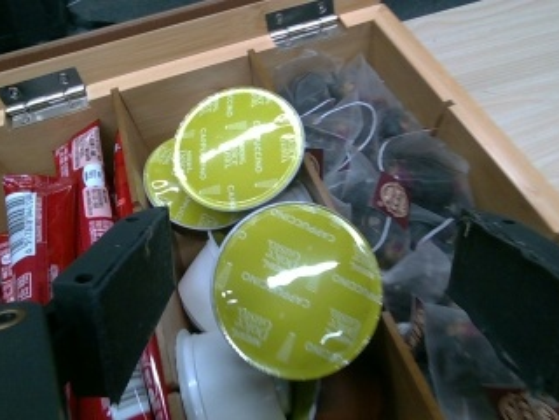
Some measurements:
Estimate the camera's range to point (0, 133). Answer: 18.0 centimeters
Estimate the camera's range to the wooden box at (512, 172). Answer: 14.4 centimeters
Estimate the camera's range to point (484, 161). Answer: 15.1 centimeters
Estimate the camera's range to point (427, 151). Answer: 15.9 centimeters
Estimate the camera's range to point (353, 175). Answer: 15.8 centimeters
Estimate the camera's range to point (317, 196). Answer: 14.8 centimeters
